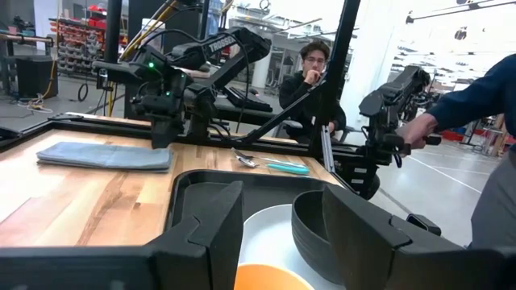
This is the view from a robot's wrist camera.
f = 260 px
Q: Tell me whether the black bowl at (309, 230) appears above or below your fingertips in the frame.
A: Below
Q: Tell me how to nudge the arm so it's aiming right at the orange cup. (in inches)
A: Left by 0.4in, then down by 5.0in
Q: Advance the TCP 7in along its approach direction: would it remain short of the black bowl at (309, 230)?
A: No
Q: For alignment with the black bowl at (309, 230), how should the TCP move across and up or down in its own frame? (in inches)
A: Right by 1.7in, then down by 5.1in
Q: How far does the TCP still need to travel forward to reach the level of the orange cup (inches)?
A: About 3.0in
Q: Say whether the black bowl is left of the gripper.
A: No
